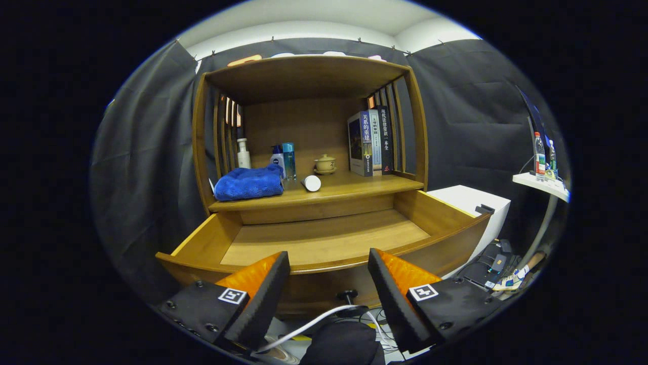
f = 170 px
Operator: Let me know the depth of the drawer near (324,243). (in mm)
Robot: 370 mm
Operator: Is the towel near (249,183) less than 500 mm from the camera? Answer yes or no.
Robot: Yes
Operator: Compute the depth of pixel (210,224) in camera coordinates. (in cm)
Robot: 29.0 cm
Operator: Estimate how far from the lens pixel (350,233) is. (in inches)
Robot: 15.9 in
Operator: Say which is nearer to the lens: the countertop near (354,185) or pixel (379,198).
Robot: The countertop near (354,185)
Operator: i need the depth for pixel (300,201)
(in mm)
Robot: 348 mm
